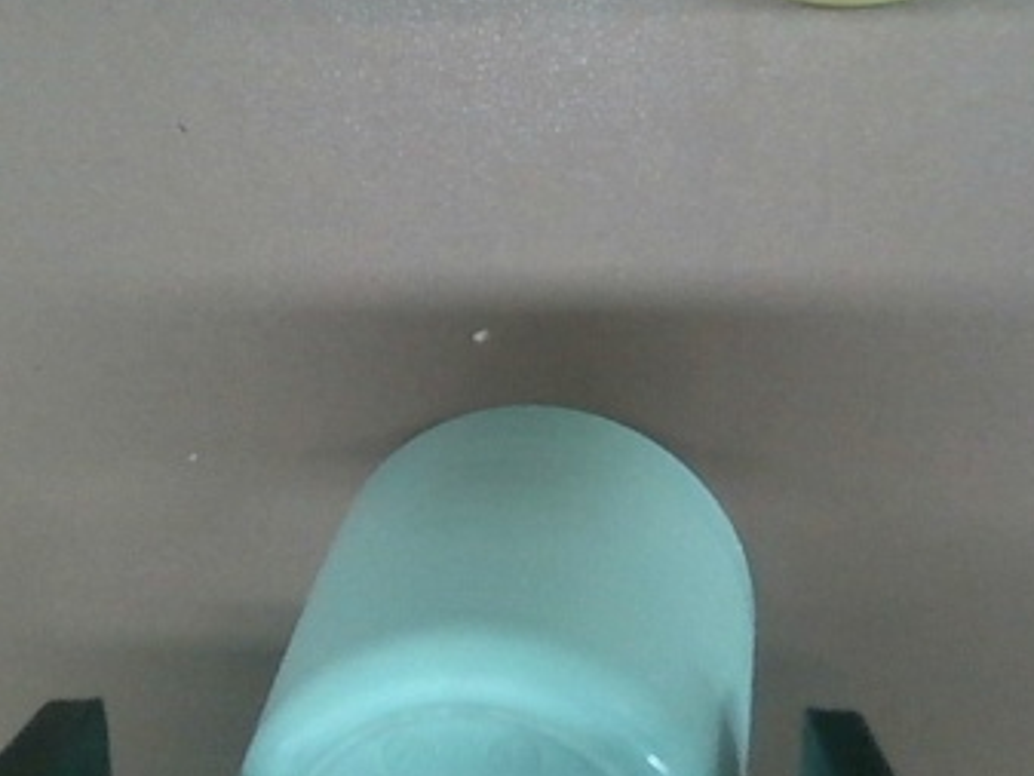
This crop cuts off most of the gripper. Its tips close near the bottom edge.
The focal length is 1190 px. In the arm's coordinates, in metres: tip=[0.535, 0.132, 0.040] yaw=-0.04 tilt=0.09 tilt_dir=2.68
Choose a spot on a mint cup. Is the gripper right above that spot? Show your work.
Mint cup: pixel (495, 765)
Going straight down, the gripper lands at: (466, 740)
Offset right in the picture ~ 0.008 m
Offset up in the picture ~ 0.015 m (measured in the arm's xy plane; from this camera angle, the point appears below the landing spot)
Picture right, in the arm's axes = (cos(yaw), sin(yaw)) = (cos(-0.04), sin(-0.04)) = (0.999, -0.040)
Picture up, in the arm's axes = (-sin(yaw), cos(yaw)) = (0.040, 0.999)
Move = offset right * picture right + offset up * picture up = 0.008 * (0.999, -0.040) + 0.015 * (0.040, 0.999) = (0.009, 0.015) m
Goal = tip + move = (0.535, 0.132) + (0.009, 0.015) = (0.544, 0.147) m
Length of the move = sqrt(0.009**2 + 0.015**2) = 0.017 m
Lined up (within 0.02 m)? 0.017 < 0.02, so yes
